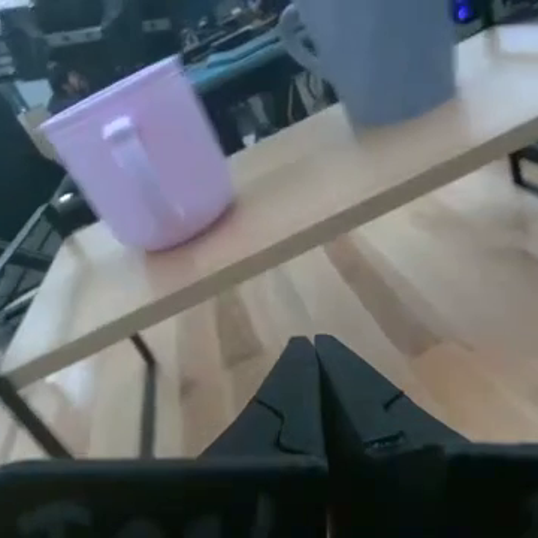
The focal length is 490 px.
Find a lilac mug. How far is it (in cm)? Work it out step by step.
Location: (153, 156)
Opposite edges: (106, 88), (187, 240)
Span in the image = sqrt((187 - 106)^2 + (240 - 88)^2) = 172 px
Real span: about 9.0 cm
Depth = focal length * real span / span in the image = 490 * 9.0 / 172 = 25.6 cm
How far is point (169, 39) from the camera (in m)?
0.47
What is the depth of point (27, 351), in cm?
25.3
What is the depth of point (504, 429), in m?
0.27
